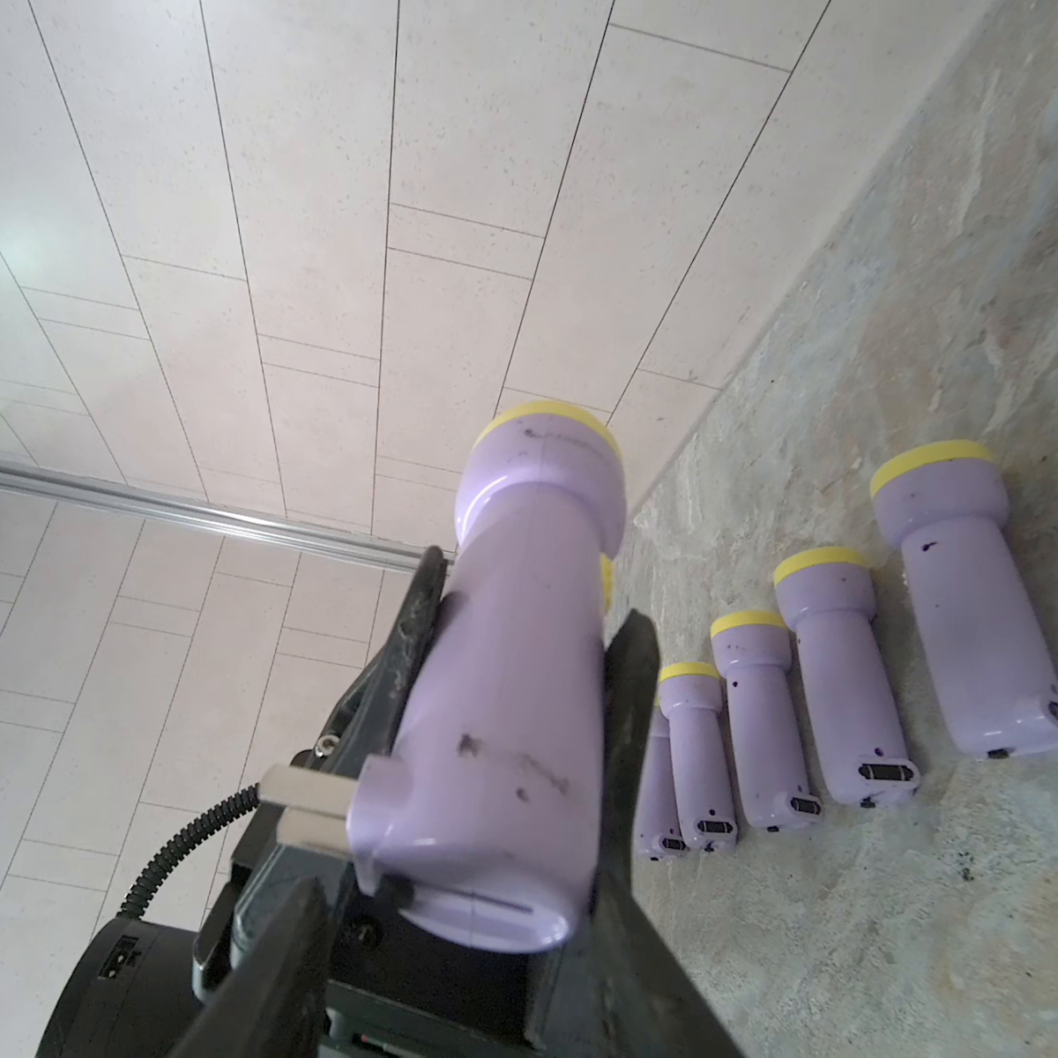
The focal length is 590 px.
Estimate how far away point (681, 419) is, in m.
0.603
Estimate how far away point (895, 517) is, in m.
0.275
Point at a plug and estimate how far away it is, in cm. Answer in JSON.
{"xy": [310, 806], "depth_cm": 11.9}
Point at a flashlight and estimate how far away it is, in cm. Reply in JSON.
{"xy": [506, 686], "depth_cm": 11.5}
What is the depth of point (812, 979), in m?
0.329
